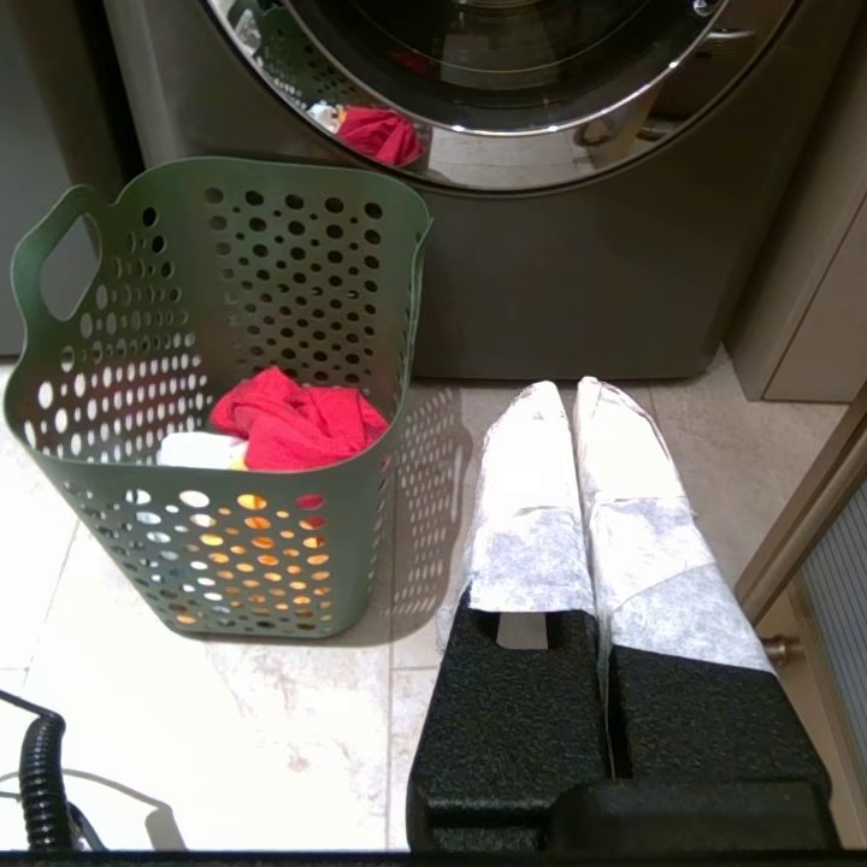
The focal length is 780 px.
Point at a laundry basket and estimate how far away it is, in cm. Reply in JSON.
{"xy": [237, 566], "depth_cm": 62.2}
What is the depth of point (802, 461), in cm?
99.6
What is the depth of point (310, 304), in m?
0.86
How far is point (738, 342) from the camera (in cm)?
105.9
